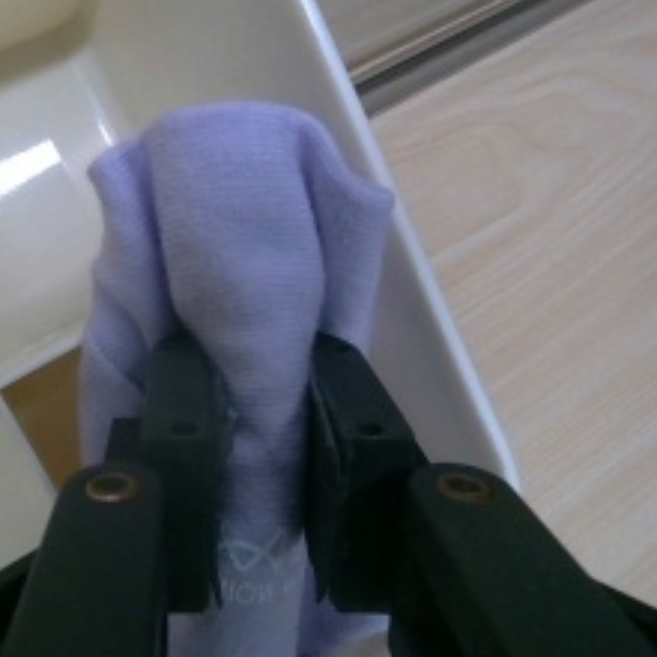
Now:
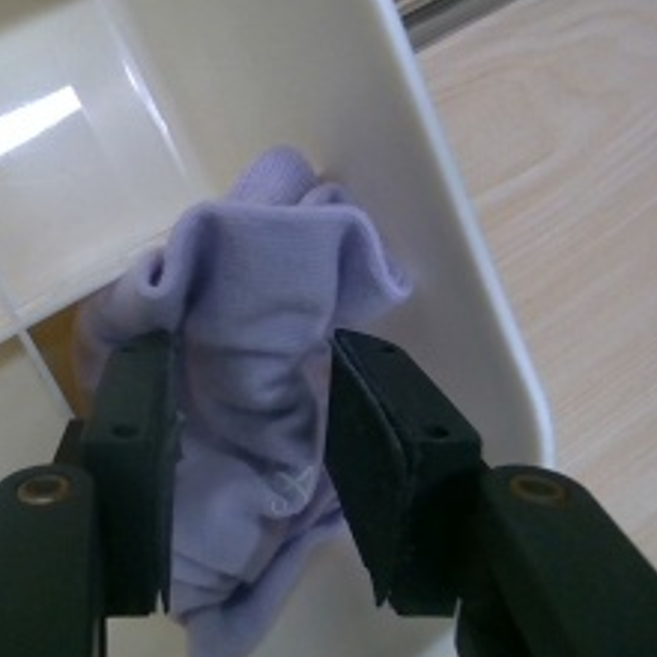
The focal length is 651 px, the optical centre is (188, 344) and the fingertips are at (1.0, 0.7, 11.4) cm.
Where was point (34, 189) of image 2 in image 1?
[8, 245]
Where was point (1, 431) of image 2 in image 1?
out of view
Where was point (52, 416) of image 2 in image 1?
[28, 475]
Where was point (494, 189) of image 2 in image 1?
[464, 240]
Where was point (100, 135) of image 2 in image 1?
[78, 188]
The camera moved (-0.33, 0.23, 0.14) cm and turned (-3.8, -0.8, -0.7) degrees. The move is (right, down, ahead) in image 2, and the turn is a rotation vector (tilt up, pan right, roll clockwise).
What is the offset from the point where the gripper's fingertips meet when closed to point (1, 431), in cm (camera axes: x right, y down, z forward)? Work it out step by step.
Match in image 1: out of view, so can't triangulate
Depth by eye ≈ 14.5 cm
Right of the camera = (x − centre x) × depth ÷ focal length = (1 − 188) × 14.5 ÷ 651 = -4.2 cm
Down from the camera = (y − centre y) × depth ÷ focal length = (431 − 344) × 14.5 ÷ 651 = 1.9 cm
From the fingertips = (right, down, depth) − fingertips = (-4.2, 1.9, 14.5) − (1.0, 0.7, 11.4) = (-5.2, 1.2, 3.1) cm
Would the fingertips close on that exact spot? no
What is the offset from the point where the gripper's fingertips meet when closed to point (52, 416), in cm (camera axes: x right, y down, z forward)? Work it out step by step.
Match in image 1: (28, 475)
Lens distortion: small
Corrected for the turn = (28, 475) rotated by (3.8, 0.8, 0.7) degrees = (38, 428)
Disparity in x = 38 − 52 = -14 px
Pixels from centre = 38 − 188 = -150 px
Depth = (focal length × move right − pixels from centre × move ahead) ÷ disparity = (651 × (-0.33) − (-150) × 0.14) ÷ (-14) = (-214.83 − (-21)) ÷ (-14) = -193.83 ÷ (-14) = 13.8 cm
Right of the camera = (x − centre x) × depth ÷ focal length = (52 − 188) × 13.8 ÷ 651 = -2.9 cm
Down from the camera = (y − centre y) × depth ÷ focal length = (416 − 344) × 13.8 ÷ 651 = 1.5 cm
From the fingertips = (right, down, depth) − fingertips = (-2.9, 1.5, 13.8) − (1.0, 0.7, 11.4) = (-3.9, 0.8, 2.4) cm
Would the fingertips close on that exact spot? no
